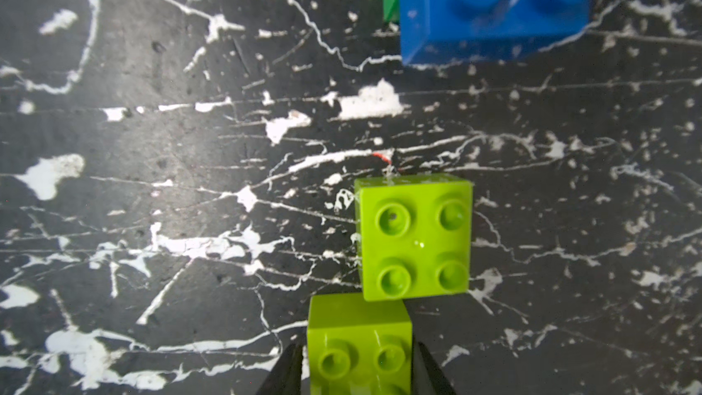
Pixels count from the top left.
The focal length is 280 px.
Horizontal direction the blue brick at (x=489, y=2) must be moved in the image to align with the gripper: left.
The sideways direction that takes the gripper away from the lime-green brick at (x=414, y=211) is left.
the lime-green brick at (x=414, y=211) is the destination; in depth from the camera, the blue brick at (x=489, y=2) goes farther
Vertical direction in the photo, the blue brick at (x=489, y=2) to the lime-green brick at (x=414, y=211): down.
